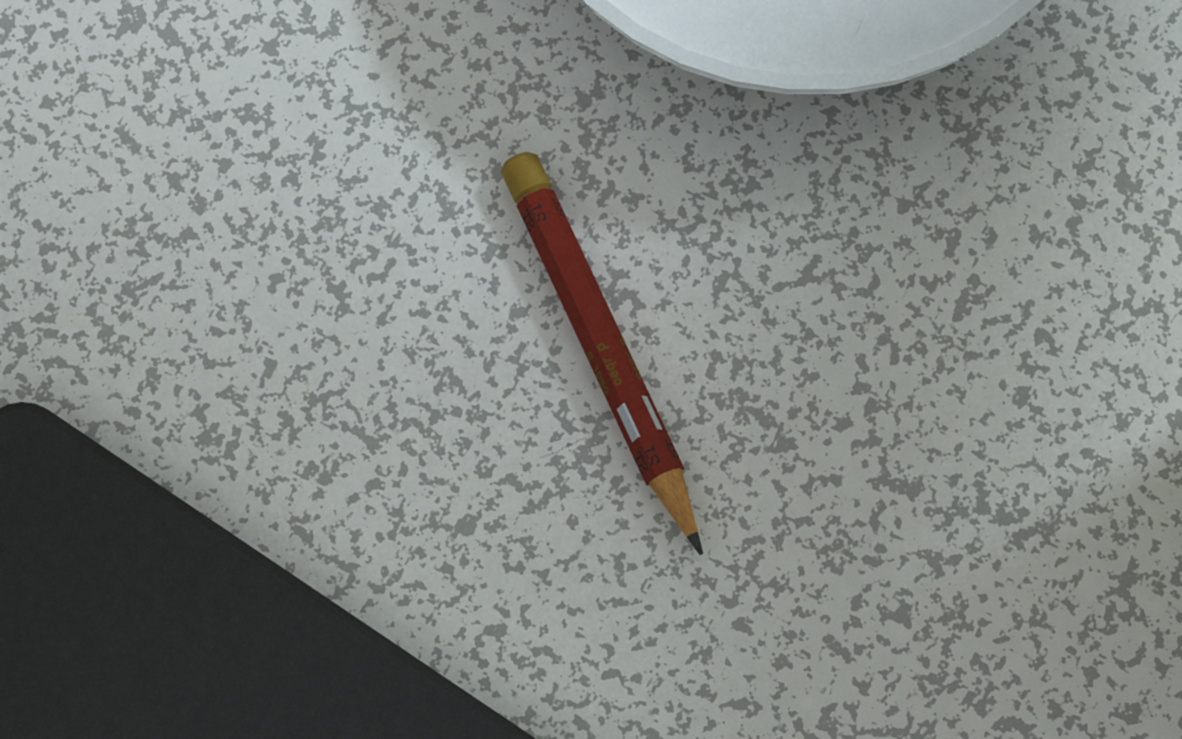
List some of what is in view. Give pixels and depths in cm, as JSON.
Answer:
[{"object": "pencil", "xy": [600, 338], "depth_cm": 52.0}]

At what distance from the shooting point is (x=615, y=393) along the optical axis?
51.8cm

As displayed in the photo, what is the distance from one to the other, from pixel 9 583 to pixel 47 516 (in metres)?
0.014

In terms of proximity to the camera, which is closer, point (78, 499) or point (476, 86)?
point (78, 499)

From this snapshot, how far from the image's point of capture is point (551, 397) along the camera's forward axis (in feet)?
1.721

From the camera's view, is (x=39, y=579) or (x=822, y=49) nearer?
(x=39, y=579)

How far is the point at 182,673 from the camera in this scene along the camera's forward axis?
1.631 ft

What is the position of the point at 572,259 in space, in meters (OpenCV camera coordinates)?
(-0.004, -0.021, 0.525)

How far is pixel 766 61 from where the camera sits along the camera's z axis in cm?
53.0

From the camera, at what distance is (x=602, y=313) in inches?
20.54

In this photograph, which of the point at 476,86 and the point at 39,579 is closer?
the point at 39,579

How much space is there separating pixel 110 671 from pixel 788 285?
0.147 metres

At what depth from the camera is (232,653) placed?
498mm

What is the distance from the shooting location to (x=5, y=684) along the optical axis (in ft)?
1.630

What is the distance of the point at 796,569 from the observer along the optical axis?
0.515m

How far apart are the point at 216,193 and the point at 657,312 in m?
0.089

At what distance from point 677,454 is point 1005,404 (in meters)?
0.063

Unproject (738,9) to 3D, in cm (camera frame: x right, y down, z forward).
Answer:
(2.9, -7.1, 54.3)
